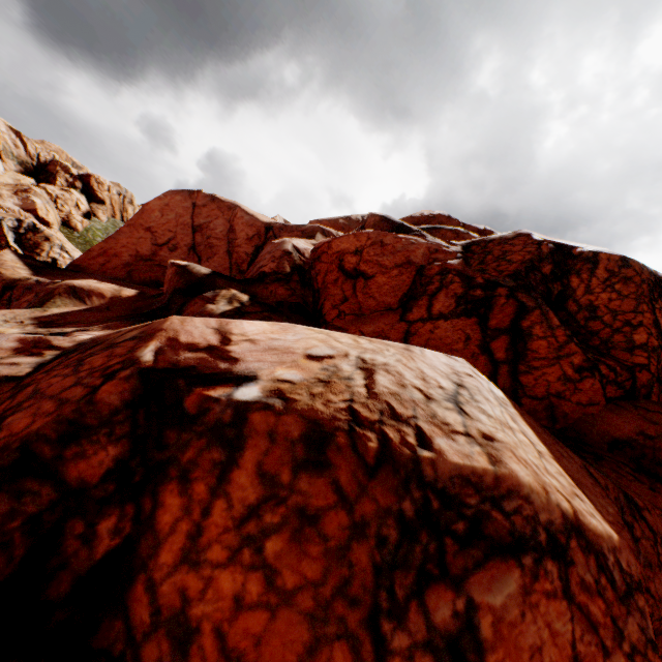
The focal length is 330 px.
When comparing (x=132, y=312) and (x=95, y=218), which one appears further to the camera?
(x=95, y=218)

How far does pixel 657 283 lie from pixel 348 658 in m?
17.2

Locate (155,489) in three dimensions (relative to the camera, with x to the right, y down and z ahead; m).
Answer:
(-2.25, 2.04, 4.25)

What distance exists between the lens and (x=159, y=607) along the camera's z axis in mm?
3775

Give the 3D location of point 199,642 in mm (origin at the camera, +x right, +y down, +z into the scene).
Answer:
(-1397, 3303, 3506)

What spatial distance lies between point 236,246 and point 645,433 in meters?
25.4

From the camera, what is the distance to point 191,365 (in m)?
5.08

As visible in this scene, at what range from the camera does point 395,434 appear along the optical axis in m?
4.38

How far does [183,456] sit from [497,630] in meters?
4.18

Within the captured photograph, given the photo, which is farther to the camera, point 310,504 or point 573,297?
point 573,297

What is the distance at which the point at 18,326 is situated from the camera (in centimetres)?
1314

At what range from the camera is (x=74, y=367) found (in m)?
5.36

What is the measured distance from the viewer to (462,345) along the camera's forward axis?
498 inches

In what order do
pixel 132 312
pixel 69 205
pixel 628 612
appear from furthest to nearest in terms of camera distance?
pixel 69 205, pixel 132 312, pixel 628 612

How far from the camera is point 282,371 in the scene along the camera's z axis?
5.31 meters

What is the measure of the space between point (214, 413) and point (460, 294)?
36.7 feet

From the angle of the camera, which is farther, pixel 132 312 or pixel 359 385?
pixel 132 312

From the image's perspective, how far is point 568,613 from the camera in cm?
430

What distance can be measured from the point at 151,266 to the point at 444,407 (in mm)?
27767

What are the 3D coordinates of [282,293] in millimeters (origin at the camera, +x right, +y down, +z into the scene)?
(-2500, -1962, 17203)

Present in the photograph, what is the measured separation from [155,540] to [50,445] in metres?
1.82

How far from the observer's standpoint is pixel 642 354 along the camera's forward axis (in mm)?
12125

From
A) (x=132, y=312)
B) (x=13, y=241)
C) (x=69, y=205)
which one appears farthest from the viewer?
(x=69, y=205)
